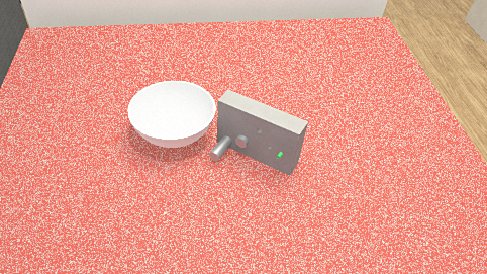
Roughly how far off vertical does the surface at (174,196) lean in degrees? 90
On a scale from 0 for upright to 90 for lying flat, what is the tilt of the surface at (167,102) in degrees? 38
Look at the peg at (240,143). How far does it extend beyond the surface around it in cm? 0.9
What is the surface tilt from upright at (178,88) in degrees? 17
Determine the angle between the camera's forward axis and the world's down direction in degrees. 45
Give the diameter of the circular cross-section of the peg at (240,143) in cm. 2.1
